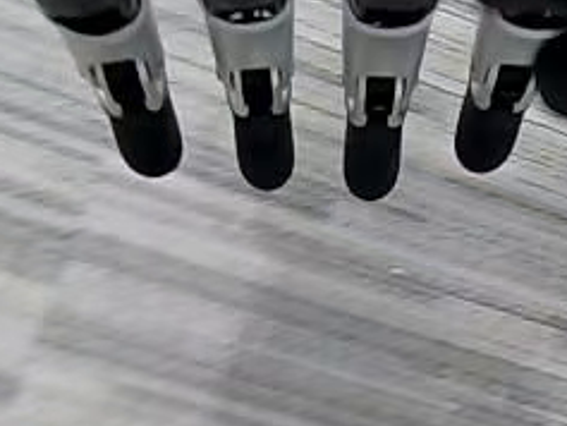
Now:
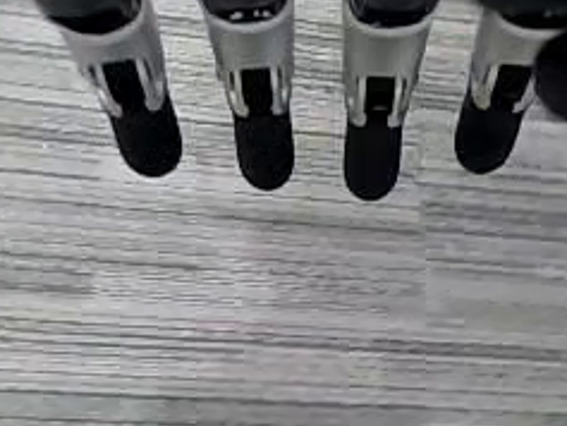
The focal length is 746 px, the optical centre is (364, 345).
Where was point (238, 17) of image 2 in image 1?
on the gripper
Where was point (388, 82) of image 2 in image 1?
on the gripper
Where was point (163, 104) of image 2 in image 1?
on the gripper
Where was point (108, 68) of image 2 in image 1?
on the gripper
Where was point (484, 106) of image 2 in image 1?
on the gripper
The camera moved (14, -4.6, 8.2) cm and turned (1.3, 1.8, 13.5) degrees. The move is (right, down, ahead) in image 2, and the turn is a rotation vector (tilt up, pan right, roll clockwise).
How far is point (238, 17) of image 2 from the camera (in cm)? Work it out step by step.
Match in image 1: it moves with the camera, so can't triangulate
Depth by eye ~ 13.9 cm
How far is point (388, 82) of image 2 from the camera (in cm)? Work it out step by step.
Match in image 1: it moves with the camera, so can't triangulate
Depth by eye ~ 15.9 cm
